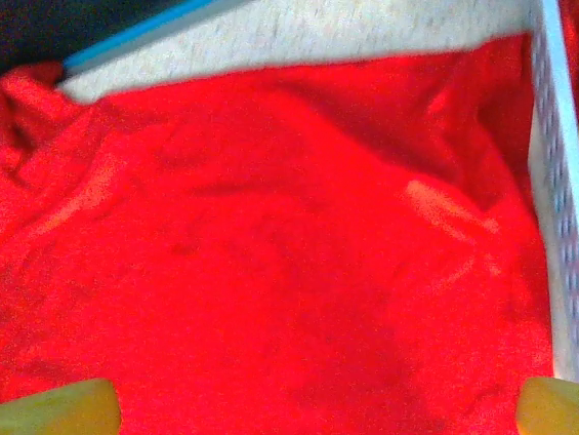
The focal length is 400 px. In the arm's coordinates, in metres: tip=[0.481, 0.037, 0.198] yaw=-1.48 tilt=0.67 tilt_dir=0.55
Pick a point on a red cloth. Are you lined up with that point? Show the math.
Red cloth: at (292, 256)
Where the gripper would land if it went straight down: (407, 338)
Gap right in the picture ≈ -0.080 m
Gap up in the picture ≈ 0.058 m
Picture right, in the arm's axes = (cos(yaw), sin(yaw)) = (cos(-1.48), sin(-1.48)) = (0.091, -0.996)
Picture up, in the arm's axes = (-sin(yaw), cos(yaw)) = (0.996, 0.091)
Move = gap right × picture right + gap up × picture up = -0.080 × (0.091, -0.996) + 0.058 × (0.996, 0.091) = (0.050, 0.085) m
New position = tip + move = (0.481, 0.037) + (0.050, 0.085) = (0.531, 0.122) m
Distance to move = √(0.050² + 0.085²) = 0.099 m
Lined up (within 0.02 m)? 0.099 ≥ 0.02, so no
